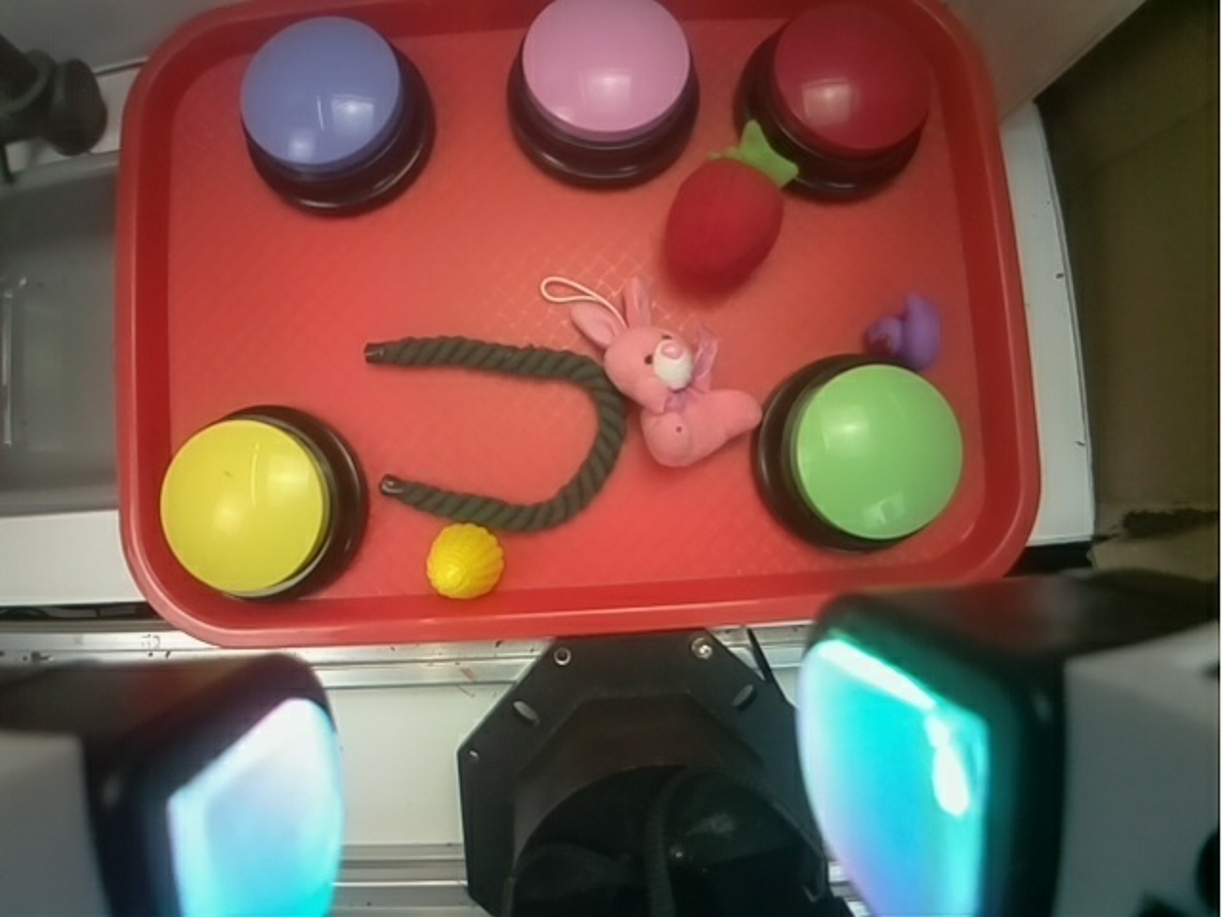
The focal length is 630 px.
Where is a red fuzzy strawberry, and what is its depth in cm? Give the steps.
Position in the image: (726, 220)
Edge pixels: (691, 175), (767, 250)
Apparent size = sqrt((767 - 691)**2 + (250 - 175)**2) = 107 px
True size ~ 4.3 cm
Distance from the camera = focal length * true size / apparent size = 630 * 4.3 / 107 = 25.3 cm
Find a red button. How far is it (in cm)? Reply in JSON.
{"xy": [850, 77], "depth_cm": 25.3}
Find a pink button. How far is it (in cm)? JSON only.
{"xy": [606, 67], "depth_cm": 25.1}
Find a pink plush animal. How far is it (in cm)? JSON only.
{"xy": [669, 383], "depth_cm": 25.1}
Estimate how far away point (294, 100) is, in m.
0.249
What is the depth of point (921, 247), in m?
0.289
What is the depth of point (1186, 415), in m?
0.251
